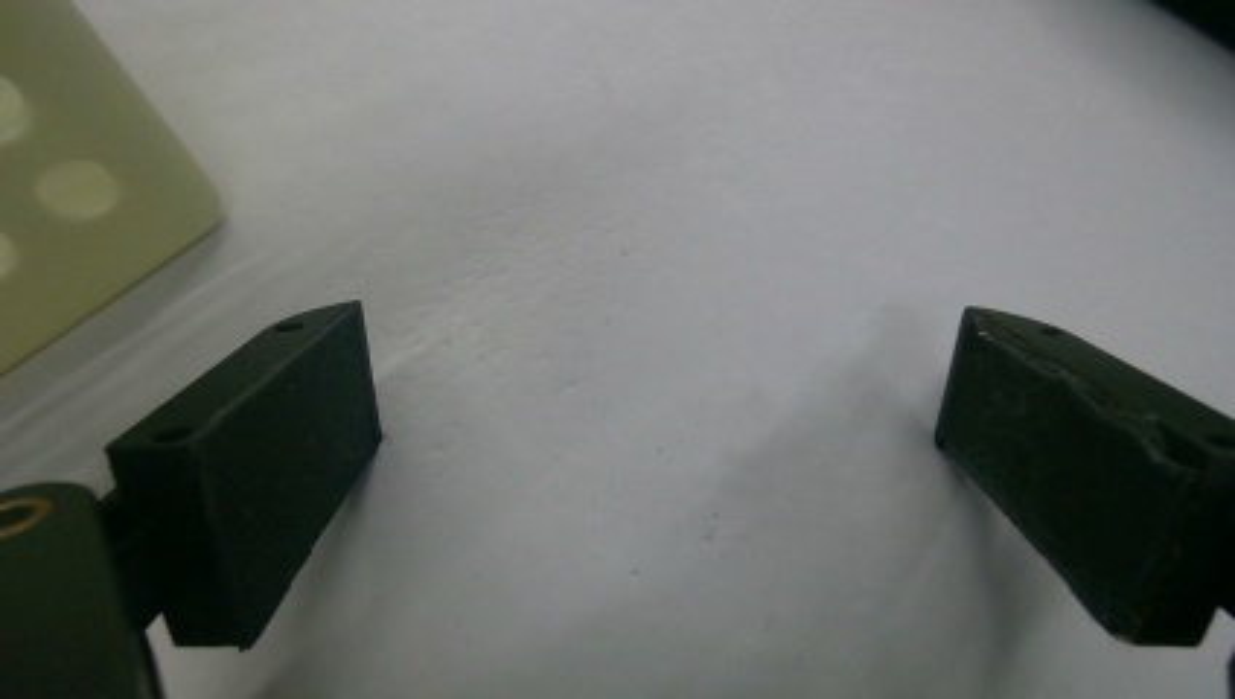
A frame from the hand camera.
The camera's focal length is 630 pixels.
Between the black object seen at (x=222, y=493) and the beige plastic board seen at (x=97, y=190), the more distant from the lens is the beige plastic board.
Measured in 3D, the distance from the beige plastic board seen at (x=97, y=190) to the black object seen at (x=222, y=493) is 59 millimeters.
